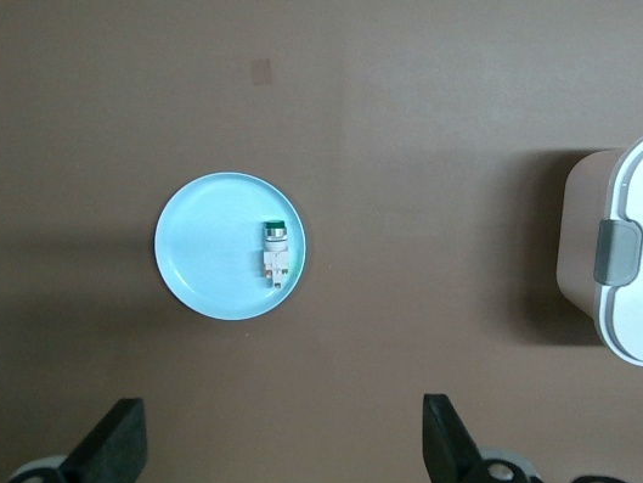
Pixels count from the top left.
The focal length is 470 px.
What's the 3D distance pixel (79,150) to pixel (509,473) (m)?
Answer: 0.595 m.
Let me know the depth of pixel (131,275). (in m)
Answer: 0.597 m.
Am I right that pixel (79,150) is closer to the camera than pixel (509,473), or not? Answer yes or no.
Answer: No.
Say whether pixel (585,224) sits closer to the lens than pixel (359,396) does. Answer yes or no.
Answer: Yes.
